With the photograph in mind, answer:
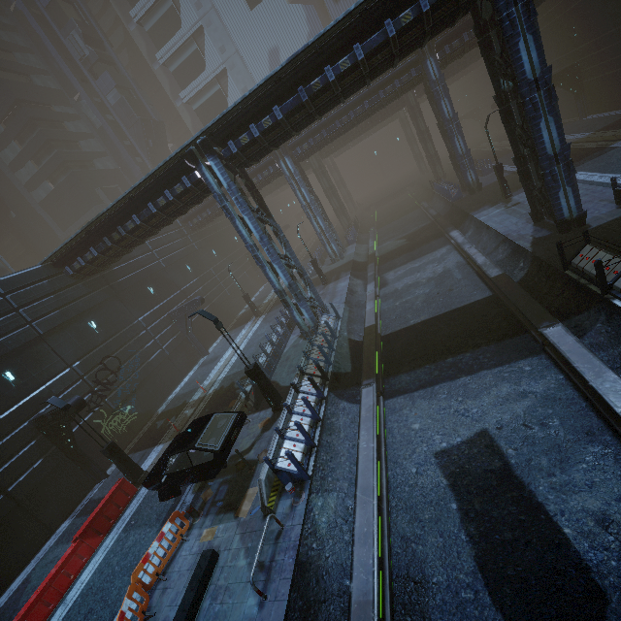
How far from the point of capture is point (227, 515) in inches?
403

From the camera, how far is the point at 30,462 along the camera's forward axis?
15297 millimetres

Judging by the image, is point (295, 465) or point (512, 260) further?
point (512, 260)

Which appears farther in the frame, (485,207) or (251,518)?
(485,207)

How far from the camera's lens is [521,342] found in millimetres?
11516

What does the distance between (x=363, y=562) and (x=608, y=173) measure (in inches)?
888

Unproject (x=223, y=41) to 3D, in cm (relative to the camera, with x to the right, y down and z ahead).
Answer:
(-1296, -4019, 4634)

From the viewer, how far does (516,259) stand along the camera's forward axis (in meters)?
15.6

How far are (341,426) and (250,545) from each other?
4.85 metres

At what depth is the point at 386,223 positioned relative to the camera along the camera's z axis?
41250 millimetres

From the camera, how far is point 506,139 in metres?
41.8

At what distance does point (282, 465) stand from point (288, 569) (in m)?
2.71

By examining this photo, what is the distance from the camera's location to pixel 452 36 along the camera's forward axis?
2286cm

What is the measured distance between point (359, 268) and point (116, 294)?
1997 cm

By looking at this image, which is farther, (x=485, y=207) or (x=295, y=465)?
(x=485, y=207)

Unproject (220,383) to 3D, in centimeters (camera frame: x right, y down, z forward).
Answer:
(-591, 482, 2044)

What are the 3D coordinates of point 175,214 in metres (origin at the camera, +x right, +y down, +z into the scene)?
(-7.96, -5.62, 18.27)

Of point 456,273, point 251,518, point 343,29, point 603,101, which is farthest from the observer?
point 603,101

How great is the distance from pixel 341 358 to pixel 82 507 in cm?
1518

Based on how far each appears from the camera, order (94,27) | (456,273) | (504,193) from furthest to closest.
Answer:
(94,27) → (504,193) → (456,273)

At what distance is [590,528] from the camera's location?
633 cm

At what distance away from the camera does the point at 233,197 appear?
52.6 ft

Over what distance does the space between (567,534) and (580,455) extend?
1.96 meters
